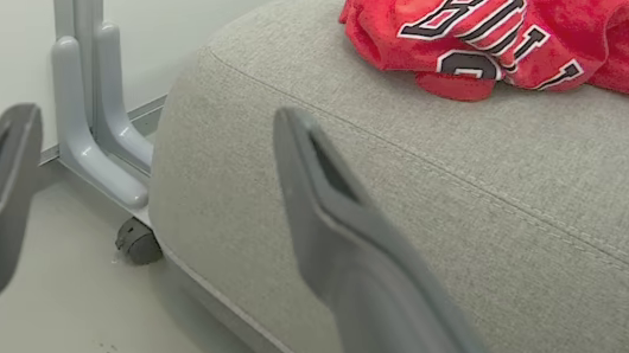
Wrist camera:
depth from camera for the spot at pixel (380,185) 414 mm
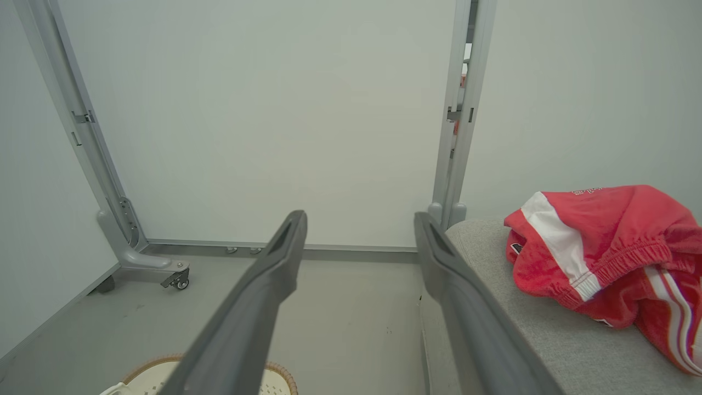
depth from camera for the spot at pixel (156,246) 888 mm
